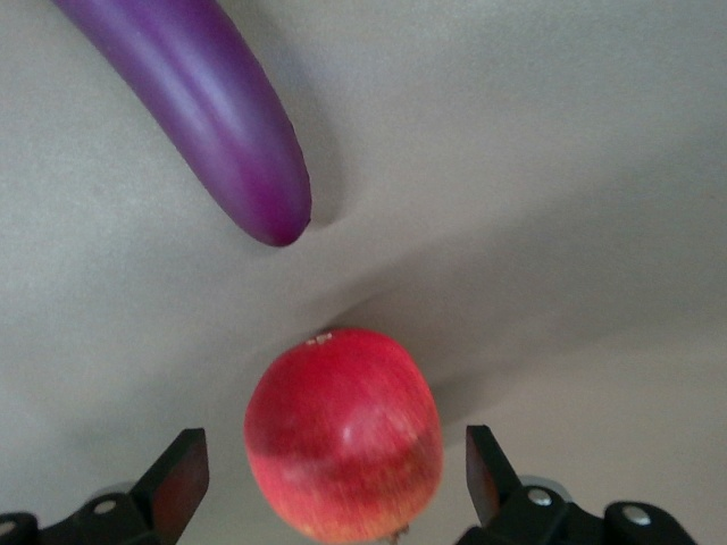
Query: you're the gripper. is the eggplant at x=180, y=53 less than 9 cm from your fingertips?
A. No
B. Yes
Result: A
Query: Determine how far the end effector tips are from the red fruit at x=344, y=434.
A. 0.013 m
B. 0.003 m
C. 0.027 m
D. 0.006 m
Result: C
